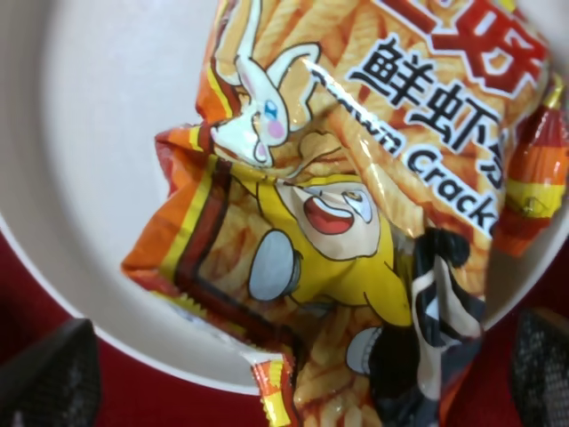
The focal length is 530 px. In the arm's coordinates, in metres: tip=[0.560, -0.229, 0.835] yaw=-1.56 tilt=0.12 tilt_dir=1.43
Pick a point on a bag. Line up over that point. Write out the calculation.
Bag: at (356, 223)
Going straight down, the gripper lands at: (318, 247)
Offset right in the image ≈ 0.013 m
Offset up in the image ≈ 0.004 m
Image right, in the arm's axes = (cos(yaw), sin(yaw)) = (cos(-1.56), sin(-1.56)) = (0.011, -1.000)
Image up, in the arm's axes = (-sin(yaw), cos(yaw)) = (1.000, 0.011)
Move = offset right * image right + offset up * image up = 0.013 * (0.011, -1.000) + 0.004 * (1.000, 0.011) = (0.004, -0.013) m
Target = tip + move = (0.560, -0.229) + (0.004, -0.013) = (0.564, -0.242) m
Length of the move = sqrt(0.004^2 + (-0.013)^2) = 0.014 m
Lined up to begin with (within 0.02 m)? 0.014 < 0.02, so yes
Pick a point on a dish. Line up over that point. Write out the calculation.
Dish: at (108, 133)
Going straight down, the gripper lands at: (318, 247)
Offset right in the image ≈ -0.085 m
Offset up in the image ≈ 0.026 m
Image right, in the arm's axes = (cos(yaw), sin(yaw)) = (cos(-1.56), sin(-1.56)) = (0.011, -1.000)
Image up, in the arm's axes = (-sin(yaw), cos(yaw)) = (1.000, 0.011)
Move = offset right * image right + offset up * image up = -0.085 * (0.011, -1.000) + 0.026 * (1.000, 0.011) = (0.025, 0.085) m
Target = tip + move = (0.560, -0.229) + (0.025, 0.085) = (0.585, -0.144) m
Length of the move = sqrt(0.025^2 + 0.085^2) = 0.089 m
Lined up to begin with (within 0.02 m)? 0.089 >= 0.02, so no
